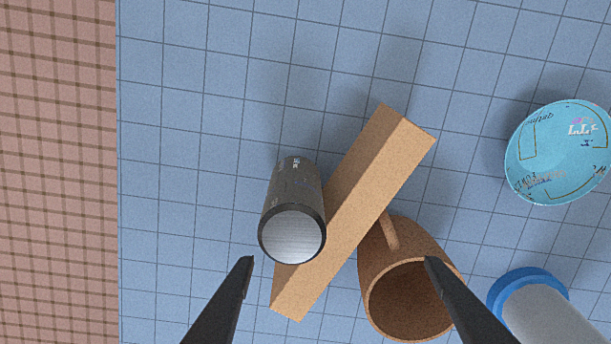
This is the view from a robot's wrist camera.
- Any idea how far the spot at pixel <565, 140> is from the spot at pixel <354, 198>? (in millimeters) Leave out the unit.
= 249
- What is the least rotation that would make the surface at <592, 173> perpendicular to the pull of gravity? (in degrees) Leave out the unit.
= 55
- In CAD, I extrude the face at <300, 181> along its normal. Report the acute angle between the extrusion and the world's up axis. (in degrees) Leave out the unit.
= 90
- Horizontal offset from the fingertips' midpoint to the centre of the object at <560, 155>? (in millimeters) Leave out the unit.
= 239
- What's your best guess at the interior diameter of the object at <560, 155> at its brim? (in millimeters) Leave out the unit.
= 107
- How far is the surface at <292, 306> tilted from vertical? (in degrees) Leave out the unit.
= 90
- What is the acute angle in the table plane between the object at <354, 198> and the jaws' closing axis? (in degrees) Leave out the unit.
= 58
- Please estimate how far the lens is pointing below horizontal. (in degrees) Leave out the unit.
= 71
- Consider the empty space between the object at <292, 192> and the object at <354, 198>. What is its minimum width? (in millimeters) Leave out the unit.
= 5
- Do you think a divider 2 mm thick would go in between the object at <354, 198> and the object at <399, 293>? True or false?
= true
